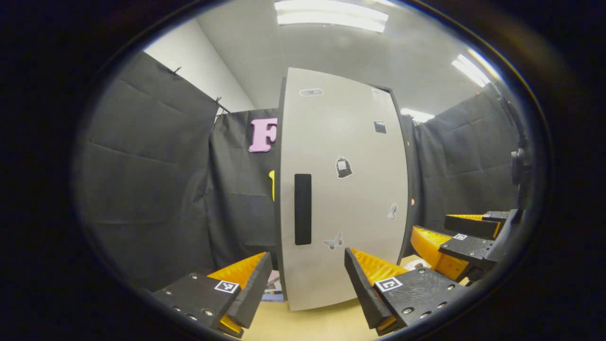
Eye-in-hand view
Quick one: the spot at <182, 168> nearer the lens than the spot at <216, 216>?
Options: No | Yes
Yes
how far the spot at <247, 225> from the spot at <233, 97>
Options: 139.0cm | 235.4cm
235.4cm
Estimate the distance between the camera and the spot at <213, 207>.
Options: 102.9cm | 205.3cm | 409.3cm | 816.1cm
102.9cm
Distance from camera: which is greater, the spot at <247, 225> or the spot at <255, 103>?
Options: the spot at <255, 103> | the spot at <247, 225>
the spot at <255, 103>
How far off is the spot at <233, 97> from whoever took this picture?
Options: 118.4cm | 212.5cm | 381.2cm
212.5cm
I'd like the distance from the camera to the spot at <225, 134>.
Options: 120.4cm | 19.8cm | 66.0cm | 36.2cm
120.4cm
